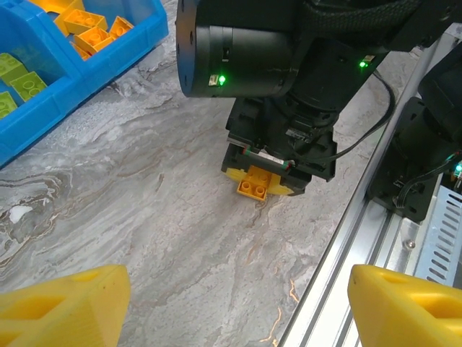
### Which side of the lime green lego at (27, 86) would you tap to send it toward the middle of the picture, left or right?
[A] right [B] left
B

### Was the camera aimed too far left to have the lime green lego at (27, 86) centred?
[A] no [B] yes
A

